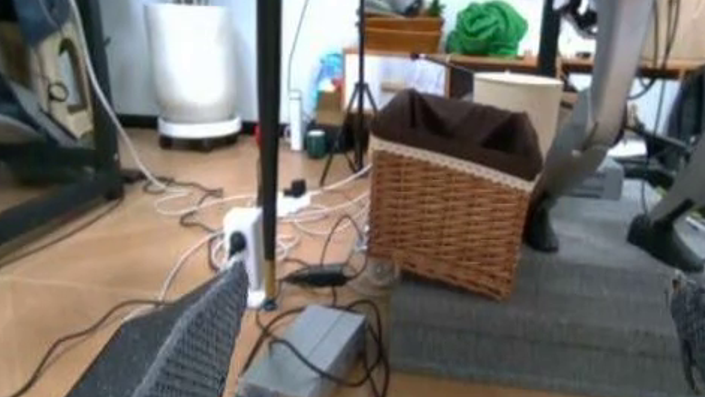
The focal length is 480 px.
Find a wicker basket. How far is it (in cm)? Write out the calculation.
Pixel: (446, 217)
Edges: (371, 200), (520, 240)
Size in the image = √((520 - 371)² + (240 - 200)²) = 154 px
True size ≈ 28.7 cm
Distance from the camera = focal length · true size / size in the image = 480 · 28.7 / 154 = 89.5 cm
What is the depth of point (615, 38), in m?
0.89
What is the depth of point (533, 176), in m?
0.87
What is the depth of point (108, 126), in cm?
162.0
